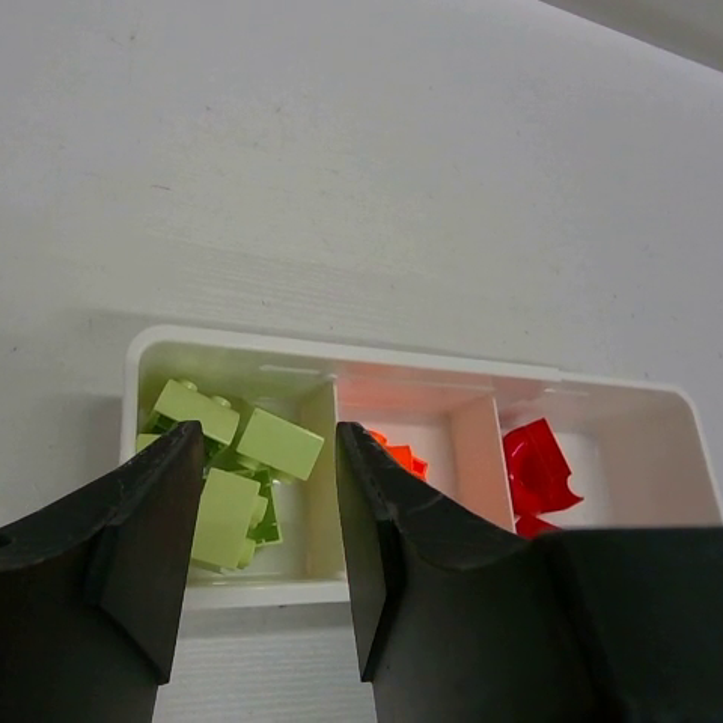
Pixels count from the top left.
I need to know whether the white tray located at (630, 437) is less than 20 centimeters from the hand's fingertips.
No.
